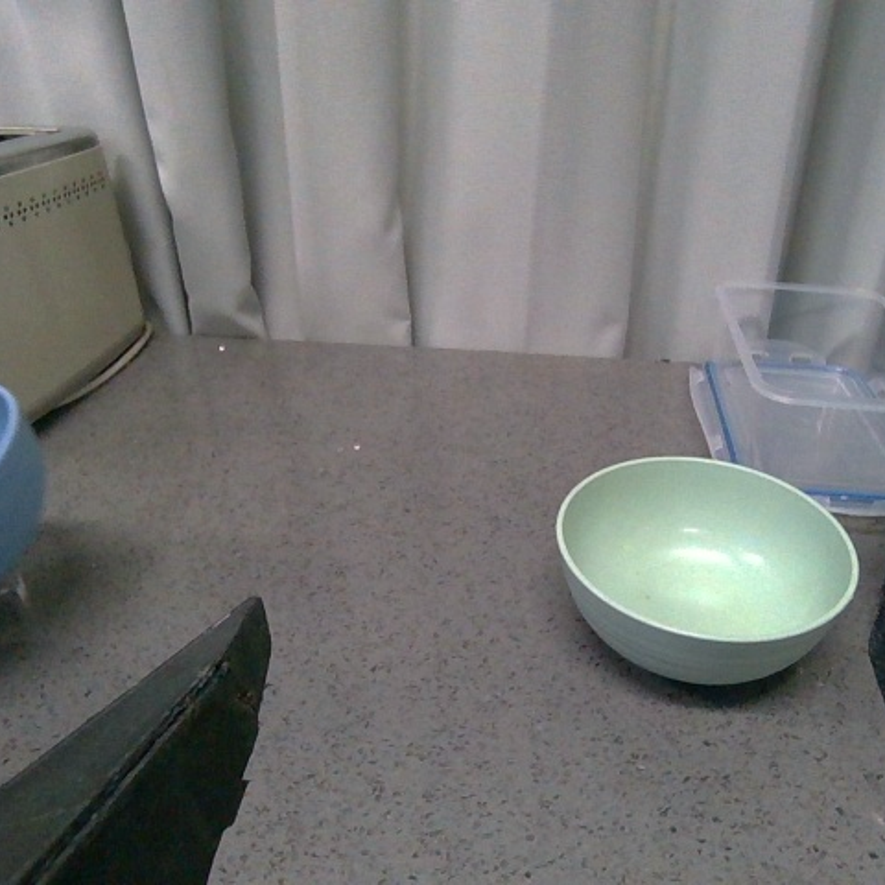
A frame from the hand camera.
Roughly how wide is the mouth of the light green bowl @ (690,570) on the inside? approx. 13.2 centimetres
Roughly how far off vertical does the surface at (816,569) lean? approx. 21 degrees
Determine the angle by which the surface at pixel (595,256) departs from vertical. approx. 2 degrees
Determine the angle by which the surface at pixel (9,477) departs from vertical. approx. 1 degree
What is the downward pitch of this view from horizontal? approx. 30 degrees
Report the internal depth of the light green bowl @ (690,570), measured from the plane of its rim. approx. 5.4 centimetres
